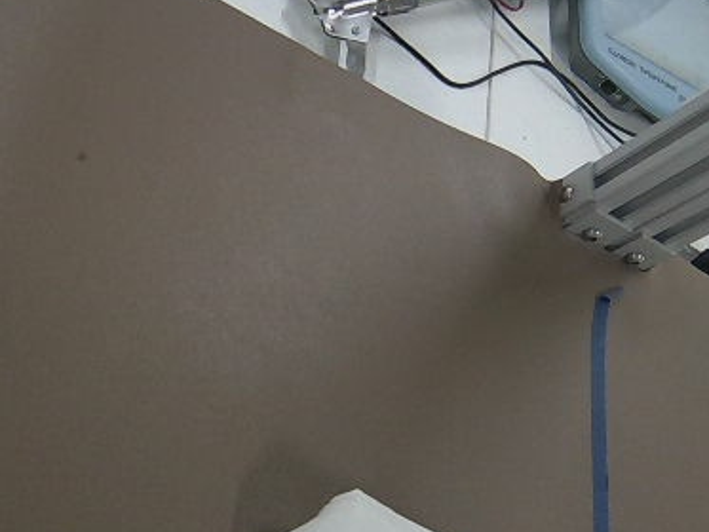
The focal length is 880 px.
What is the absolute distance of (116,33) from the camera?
0.375m

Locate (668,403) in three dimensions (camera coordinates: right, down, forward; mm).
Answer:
(165, 73, 485)

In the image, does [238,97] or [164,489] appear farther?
[238,97]

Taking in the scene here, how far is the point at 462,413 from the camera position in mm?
398

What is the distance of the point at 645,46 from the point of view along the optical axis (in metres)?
0.800

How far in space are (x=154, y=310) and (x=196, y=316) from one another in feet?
0.058

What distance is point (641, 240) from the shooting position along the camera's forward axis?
0.487m

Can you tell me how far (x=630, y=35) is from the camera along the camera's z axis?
0.796m

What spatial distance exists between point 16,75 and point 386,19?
37.5 centimetres

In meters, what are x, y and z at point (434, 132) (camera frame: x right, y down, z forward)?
(0.040, -0.069, 0.468)

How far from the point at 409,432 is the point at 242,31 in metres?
0.201

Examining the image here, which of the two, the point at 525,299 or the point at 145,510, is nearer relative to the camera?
the point at 145,510

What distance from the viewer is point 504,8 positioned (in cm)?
75.8

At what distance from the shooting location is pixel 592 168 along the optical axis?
0.481 meters

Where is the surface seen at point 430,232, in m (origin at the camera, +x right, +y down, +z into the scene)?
(0.036, -0.016, 0.435)

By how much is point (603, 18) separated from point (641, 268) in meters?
0.344

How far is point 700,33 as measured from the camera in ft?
2.858

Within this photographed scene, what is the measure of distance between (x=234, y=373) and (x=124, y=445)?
5.5cm

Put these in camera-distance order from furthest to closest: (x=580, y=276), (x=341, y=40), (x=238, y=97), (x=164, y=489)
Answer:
(x=341, y=40) > (x=580, y=276) > (x=238, y=97) > (x=164, y=489)

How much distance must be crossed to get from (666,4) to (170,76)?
2.021ft

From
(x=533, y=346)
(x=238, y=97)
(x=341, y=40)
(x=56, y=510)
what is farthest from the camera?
(x=341, y=40)

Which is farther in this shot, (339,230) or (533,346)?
(533,346)

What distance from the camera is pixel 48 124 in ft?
1.104
